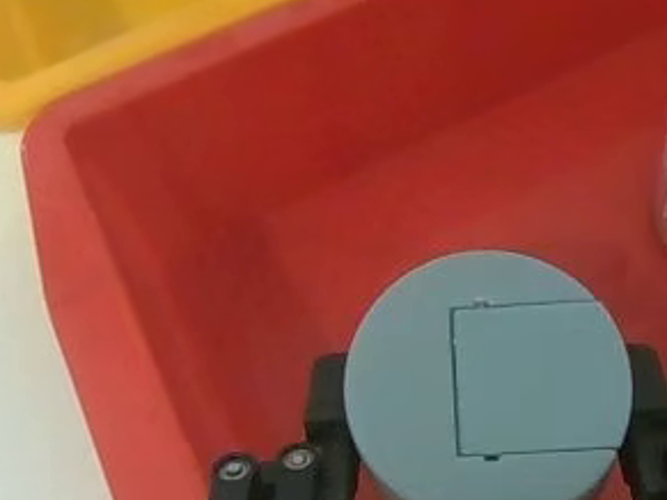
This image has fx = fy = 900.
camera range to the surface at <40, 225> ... 205 millimeters
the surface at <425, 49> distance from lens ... 244 millimeters
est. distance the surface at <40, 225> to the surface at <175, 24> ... 60 millimeters
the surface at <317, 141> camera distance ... 255 millimeters
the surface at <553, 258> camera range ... 252 millimeters
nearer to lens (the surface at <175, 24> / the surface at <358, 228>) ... The surface at <175, 24>
